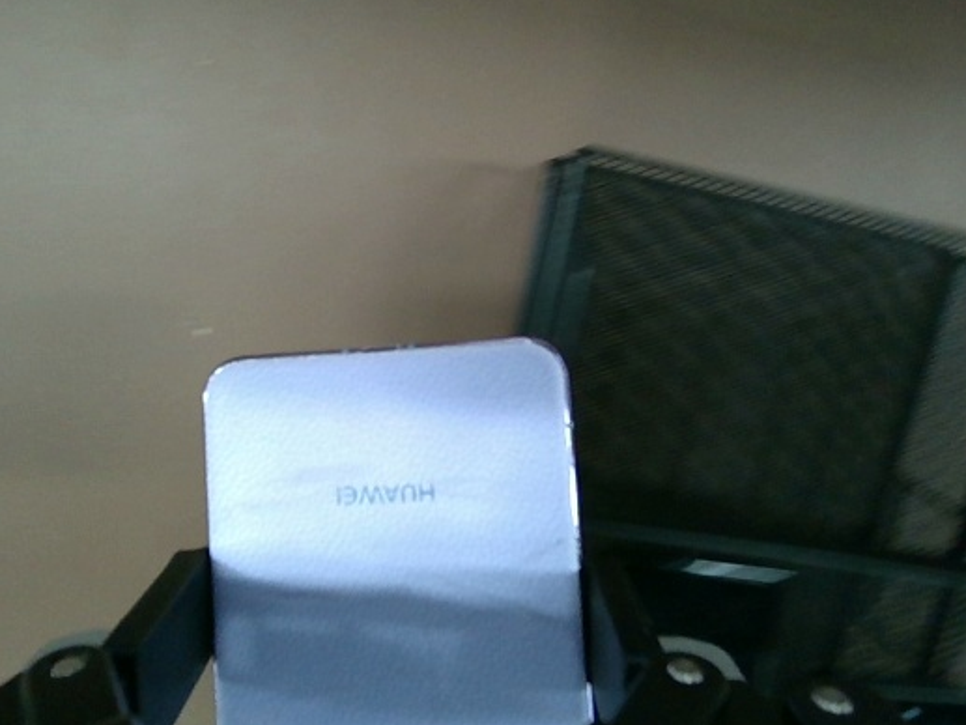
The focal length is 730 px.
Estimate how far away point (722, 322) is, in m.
0.40
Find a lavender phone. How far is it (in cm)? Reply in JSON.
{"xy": [393, 497], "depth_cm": 14.4}
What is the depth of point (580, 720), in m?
0.14
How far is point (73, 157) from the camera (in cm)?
36.7
